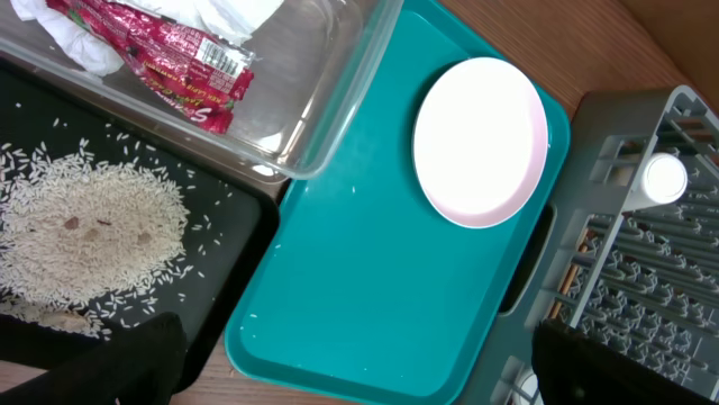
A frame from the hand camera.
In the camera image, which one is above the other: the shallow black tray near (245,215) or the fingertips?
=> The shallow black tray near (245,215).
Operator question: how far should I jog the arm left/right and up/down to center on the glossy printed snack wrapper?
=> Left 12.5 cm, up 4.3 cm.
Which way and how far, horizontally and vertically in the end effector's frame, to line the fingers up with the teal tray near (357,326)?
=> Left 0.4 cm, down 22.5 cm.
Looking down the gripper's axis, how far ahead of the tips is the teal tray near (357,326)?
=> 22.9 cm.
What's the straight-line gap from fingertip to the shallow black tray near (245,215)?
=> 26.6 cm.
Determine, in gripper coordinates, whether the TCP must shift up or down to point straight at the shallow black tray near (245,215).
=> Down.
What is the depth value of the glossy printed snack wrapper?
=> 27.1 cm.
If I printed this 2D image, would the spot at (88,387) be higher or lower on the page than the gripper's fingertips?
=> Lower.
